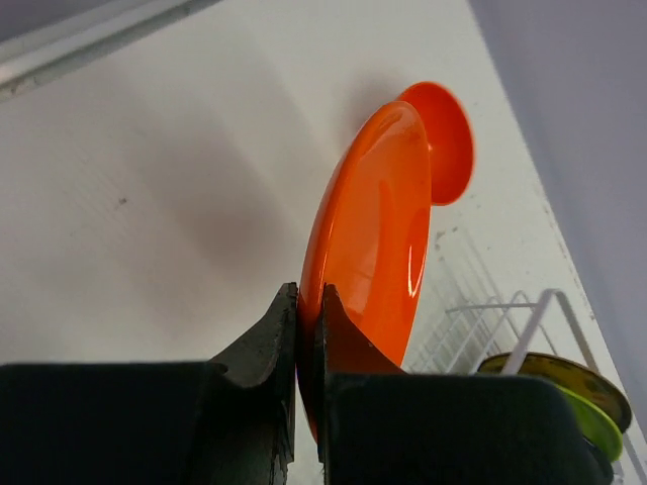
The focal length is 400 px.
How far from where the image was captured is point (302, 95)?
343 mm

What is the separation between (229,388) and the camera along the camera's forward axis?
46 mm

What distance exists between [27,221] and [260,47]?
0.695 ft

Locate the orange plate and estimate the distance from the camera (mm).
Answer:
(373, 232), 204 mm

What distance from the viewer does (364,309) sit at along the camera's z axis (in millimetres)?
211

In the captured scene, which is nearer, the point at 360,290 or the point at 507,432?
the point at 507,432

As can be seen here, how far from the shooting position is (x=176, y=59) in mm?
282

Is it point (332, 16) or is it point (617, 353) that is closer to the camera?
point (332, 16)

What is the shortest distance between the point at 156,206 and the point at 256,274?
9.0 centimetres

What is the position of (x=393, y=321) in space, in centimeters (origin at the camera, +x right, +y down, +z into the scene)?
(3.8, 4.5, 23.4)

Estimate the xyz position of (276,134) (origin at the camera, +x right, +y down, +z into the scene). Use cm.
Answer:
(-4.4, -9.2, 32.8)

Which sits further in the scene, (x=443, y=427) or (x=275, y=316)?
(x=275, y=316)

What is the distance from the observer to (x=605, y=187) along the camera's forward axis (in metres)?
0.555

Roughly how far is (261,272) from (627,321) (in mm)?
683

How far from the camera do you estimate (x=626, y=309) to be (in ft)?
2.172

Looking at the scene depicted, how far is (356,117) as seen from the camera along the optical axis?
0.377 meters

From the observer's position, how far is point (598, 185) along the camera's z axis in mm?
558

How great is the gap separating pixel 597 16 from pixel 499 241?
0.905 feet
